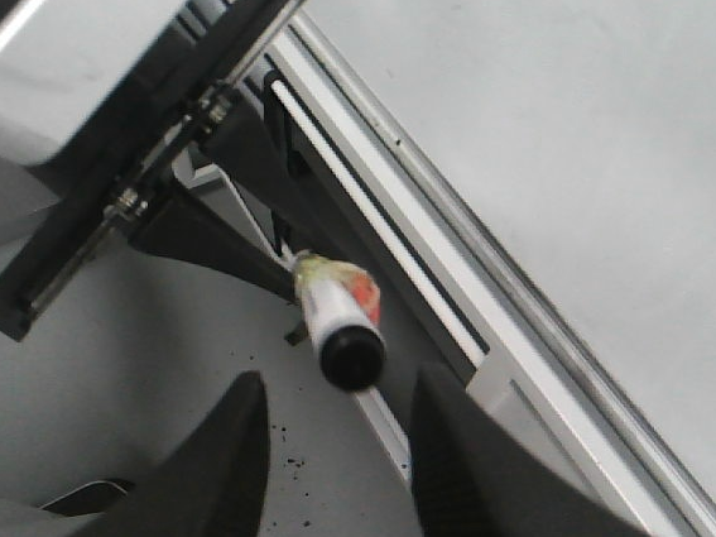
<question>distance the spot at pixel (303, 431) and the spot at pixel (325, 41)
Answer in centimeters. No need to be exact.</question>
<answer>86</answer>
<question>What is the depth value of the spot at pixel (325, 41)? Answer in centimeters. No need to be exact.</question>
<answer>39</answer>
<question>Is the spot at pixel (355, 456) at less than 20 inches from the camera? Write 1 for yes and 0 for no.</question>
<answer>0</answer>
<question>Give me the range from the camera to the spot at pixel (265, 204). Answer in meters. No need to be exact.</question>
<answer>0.21</answer>
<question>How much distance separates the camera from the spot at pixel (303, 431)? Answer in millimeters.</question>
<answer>1126</answer>
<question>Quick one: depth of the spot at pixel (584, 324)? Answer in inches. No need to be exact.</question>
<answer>11</answer>
